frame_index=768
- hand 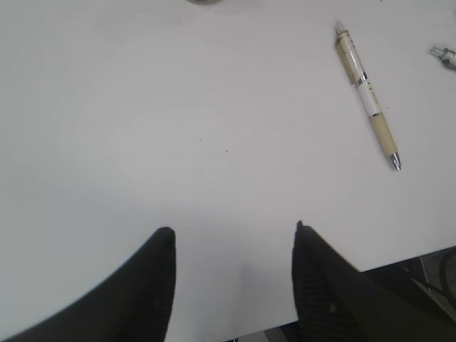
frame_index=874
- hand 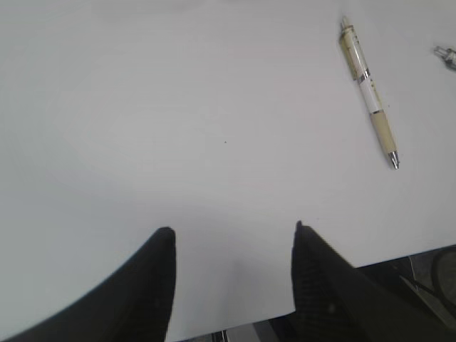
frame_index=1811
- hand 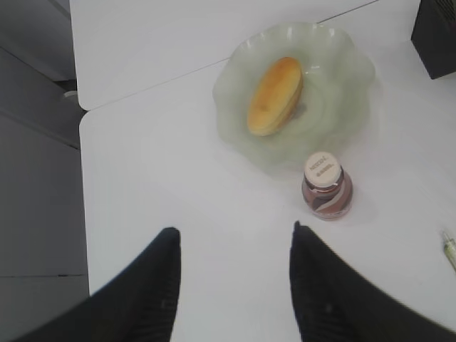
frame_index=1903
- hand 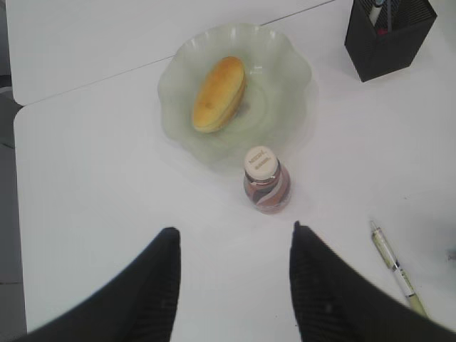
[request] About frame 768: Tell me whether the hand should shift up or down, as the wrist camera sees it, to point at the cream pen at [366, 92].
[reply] Up.
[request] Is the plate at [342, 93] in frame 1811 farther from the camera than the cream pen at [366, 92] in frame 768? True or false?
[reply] True.
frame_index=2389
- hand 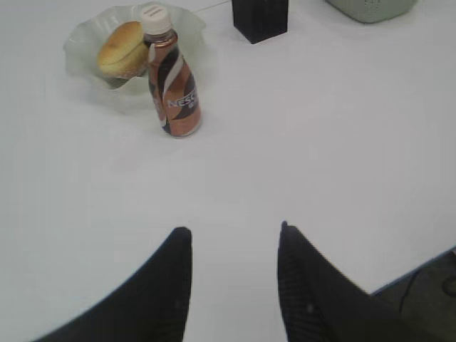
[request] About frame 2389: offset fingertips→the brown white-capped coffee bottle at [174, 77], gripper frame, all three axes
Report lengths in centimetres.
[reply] Left: 6.7 centimeters, up: 1.5 centimeters, forward: 31.2 centimeters.
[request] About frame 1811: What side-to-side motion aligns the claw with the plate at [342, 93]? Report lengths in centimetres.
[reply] Right: 15.6 centimeters.
